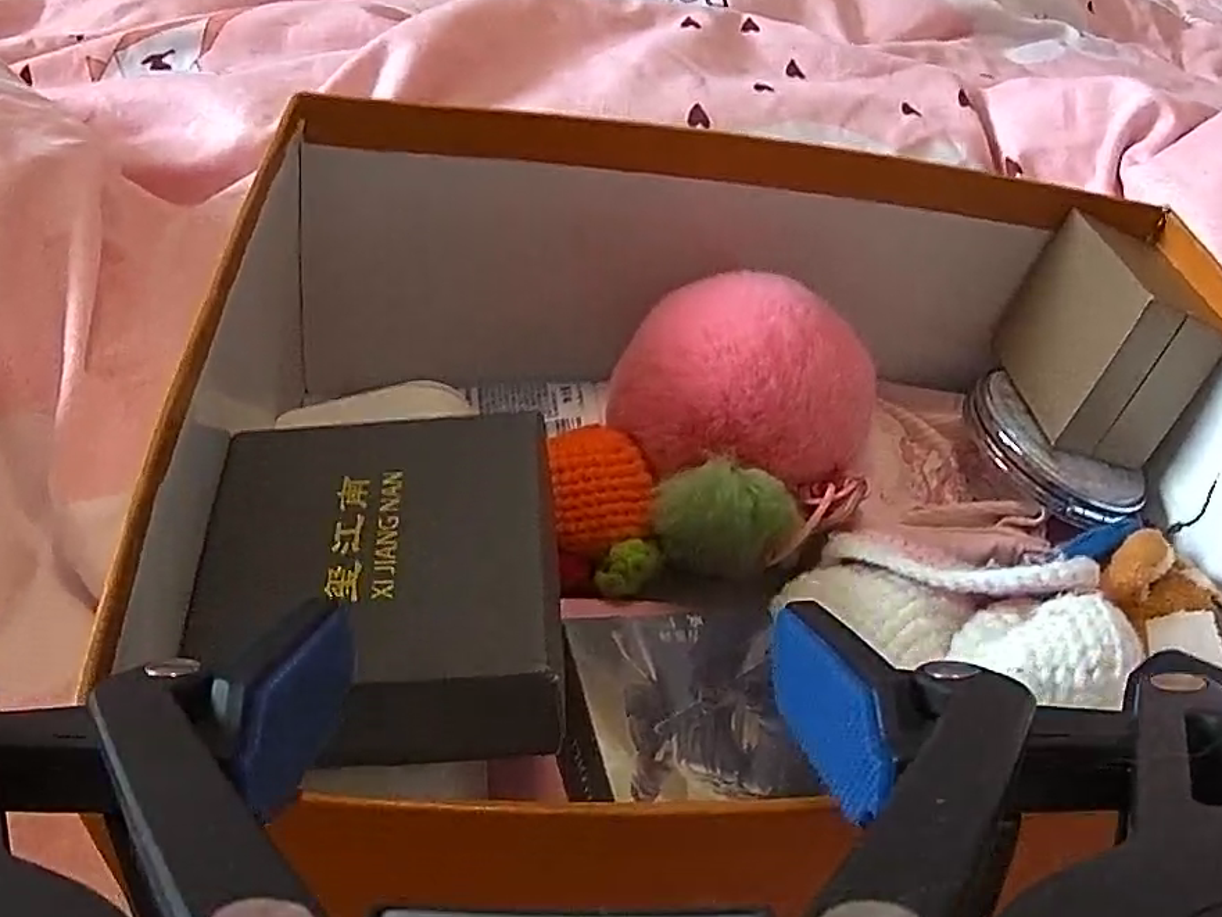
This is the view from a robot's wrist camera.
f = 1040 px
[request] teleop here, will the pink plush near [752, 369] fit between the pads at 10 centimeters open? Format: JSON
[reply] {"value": true}
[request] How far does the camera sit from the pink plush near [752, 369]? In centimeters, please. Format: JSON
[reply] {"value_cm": 27.6}
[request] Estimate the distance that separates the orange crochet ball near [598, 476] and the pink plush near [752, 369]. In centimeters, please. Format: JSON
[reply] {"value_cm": 5.1}
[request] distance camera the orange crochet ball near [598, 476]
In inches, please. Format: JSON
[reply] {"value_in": 11.0}
